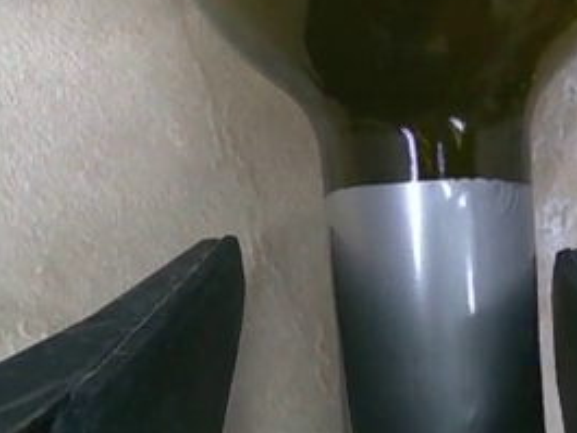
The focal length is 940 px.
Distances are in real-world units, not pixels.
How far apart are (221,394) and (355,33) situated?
54 mm

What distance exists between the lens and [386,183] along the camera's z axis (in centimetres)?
11.8

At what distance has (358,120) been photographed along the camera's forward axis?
12.0cm

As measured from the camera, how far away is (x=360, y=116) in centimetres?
11.9

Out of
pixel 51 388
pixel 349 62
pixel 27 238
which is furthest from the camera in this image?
pixel 27 238

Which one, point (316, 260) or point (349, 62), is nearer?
point (349, 62)

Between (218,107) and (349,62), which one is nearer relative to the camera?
(349,62)

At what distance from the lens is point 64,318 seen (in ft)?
0.544

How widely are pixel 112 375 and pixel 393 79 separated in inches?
1.85

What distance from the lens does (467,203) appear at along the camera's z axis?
0.117 metres

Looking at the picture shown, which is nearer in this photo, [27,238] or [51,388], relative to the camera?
[51,388]

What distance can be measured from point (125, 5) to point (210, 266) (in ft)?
0.198

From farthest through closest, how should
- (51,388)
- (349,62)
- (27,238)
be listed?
(27,238) → (349,62) → (51,388)

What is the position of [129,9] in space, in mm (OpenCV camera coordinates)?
(-28, -37, 170)

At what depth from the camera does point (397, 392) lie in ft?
0.391

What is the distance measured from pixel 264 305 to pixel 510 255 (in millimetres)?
62

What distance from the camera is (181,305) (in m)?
0.118

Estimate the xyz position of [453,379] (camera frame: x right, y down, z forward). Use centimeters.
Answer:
(2.1, 2.0, 11.7)

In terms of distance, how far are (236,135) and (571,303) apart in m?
0.074

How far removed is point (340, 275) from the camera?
126mm

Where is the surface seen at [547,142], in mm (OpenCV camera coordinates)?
(52, -15, 182)

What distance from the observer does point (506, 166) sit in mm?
119
